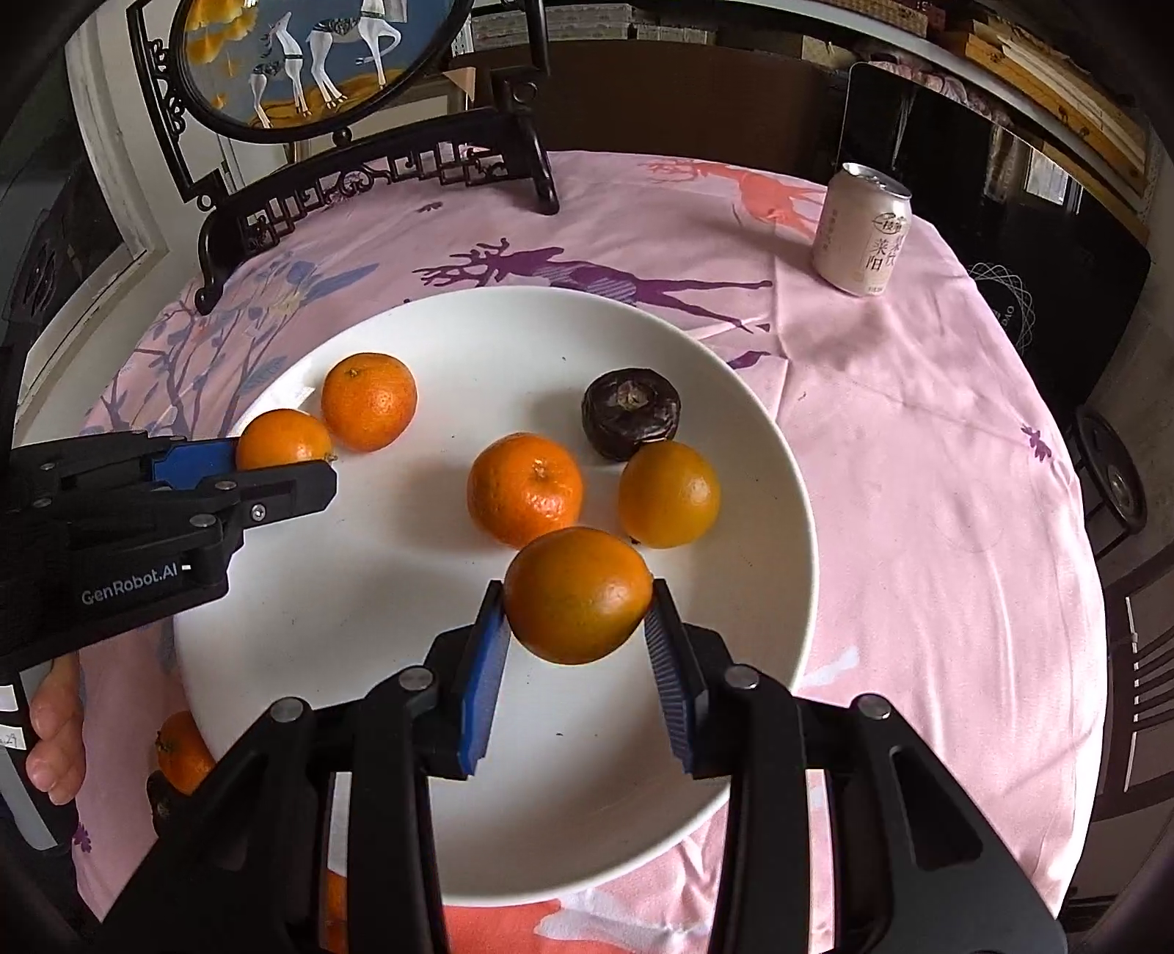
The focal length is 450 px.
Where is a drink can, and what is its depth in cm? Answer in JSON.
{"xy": [866, 216], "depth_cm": 21.5}
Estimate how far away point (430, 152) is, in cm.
34.1
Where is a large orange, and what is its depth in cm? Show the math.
Position in the image: (523, 492)
Endpoints: (469, 511), (576, 464)
Span in pixels = √((576 − 469)² + (511 − 464)²) = 117 px
Real span ≈ 4.0 cm
Depth = focal length × real span / span in pixels = 450 × 4.0 / 117 = 15.4 cm
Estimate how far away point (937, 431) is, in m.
0.189
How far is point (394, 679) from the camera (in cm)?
7.3
